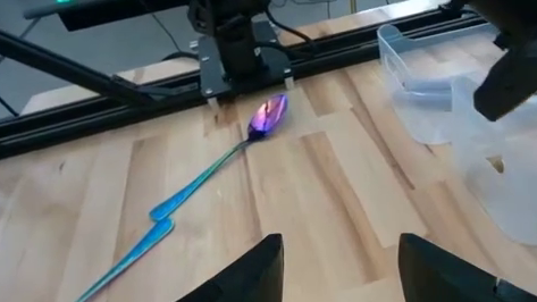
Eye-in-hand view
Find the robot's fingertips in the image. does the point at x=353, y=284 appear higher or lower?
lower

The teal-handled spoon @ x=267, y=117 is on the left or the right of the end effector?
left

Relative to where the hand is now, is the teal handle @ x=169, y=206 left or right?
left

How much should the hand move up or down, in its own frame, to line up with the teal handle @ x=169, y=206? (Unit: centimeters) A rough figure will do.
10 down

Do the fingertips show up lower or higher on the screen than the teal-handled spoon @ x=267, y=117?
lower

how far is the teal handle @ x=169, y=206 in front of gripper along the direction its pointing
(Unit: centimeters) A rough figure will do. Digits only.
24

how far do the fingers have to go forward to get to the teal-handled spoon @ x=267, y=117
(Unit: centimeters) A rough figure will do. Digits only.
33

